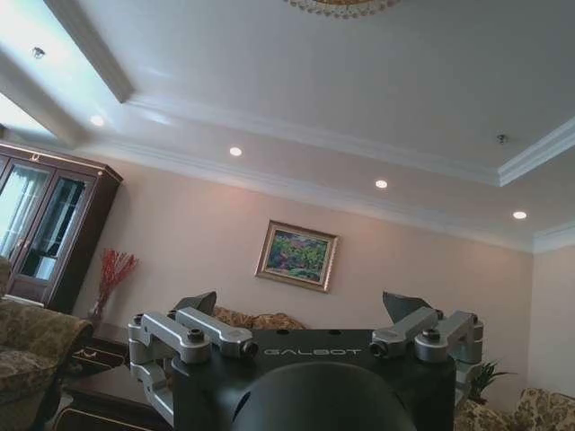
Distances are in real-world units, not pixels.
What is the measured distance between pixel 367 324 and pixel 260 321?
99.7cm

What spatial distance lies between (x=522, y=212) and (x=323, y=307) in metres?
2.088

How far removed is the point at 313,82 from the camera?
235.5 centimetres

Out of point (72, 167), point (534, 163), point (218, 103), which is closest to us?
point (534, 163)

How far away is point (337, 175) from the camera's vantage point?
3.468 metres

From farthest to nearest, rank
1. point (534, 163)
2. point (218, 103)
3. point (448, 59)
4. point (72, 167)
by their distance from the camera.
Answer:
point (72, 167) → point (218, 103) → point (534, 163) → point (448, 59)

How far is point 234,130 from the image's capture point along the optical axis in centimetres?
307.2

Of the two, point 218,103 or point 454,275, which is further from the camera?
point 454,275

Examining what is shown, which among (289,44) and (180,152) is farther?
(180,152)

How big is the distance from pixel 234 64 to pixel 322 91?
62.7 centimetres

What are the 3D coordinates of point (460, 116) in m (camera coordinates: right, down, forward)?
(1.187, -0.678, 2.340)

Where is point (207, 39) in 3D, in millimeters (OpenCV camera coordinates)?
(-474, -1119, 2188)

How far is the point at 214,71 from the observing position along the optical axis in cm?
249.5

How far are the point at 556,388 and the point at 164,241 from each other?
12.563ft

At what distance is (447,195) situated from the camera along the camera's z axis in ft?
10.843

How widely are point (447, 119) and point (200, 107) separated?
1953 millimetres

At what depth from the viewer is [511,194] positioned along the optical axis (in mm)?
3000

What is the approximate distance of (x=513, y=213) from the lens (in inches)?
131.07

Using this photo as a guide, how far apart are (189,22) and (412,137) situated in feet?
5.837

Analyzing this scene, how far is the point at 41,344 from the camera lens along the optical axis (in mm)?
2039

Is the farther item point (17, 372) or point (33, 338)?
point (33, 338)

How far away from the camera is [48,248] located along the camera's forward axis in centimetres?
330.9

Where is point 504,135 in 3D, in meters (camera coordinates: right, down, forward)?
(1.536, -0.571, 2.418)
